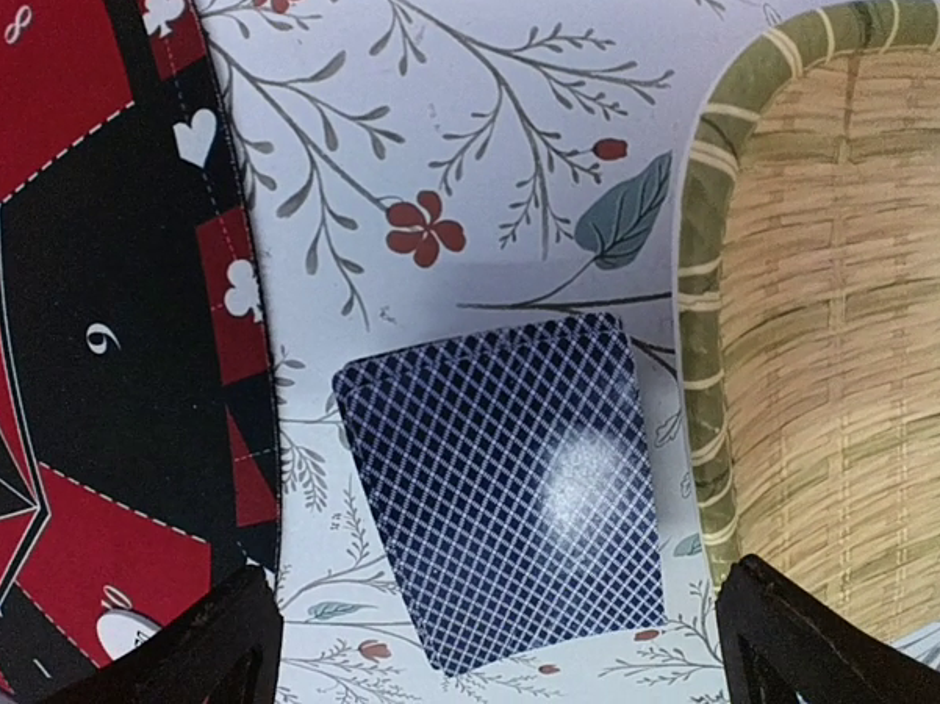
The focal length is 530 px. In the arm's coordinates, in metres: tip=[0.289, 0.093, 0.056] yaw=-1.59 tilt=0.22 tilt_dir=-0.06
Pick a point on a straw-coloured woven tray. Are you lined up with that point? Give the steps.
Straw-coloured woven tray: pixel (835, 272)
Where the gripper would land: (497, 542)
Gap right in the image ≈ 0.091 m
Gap up in the image ≈ 0.056 m
Image right, in the arm's axes = (cos(yaw), sin(yaw)) = (cos(-1.59), sin(-1.59)) = (-0.019, -1.000)
Image up, in the arm's axes = (-sin(yaw), cos(yaw)) = (1.000, -0.019)
Move = gap right · image right + gap up · image up = 0.091 · (-0.019, -1.000) + 0.056 · (1.000, -0.019) = (0.054, -0.092) m
Goal = tip + move = (0.289, 0.093) + (0.054, -0.092) = (0.343, 0.001) m
Length of the move = √(0.054² + (-0.092)²) = 0.107 m
Lined up (within 0.02 m)? 0.107 ≥ 0.02, so no
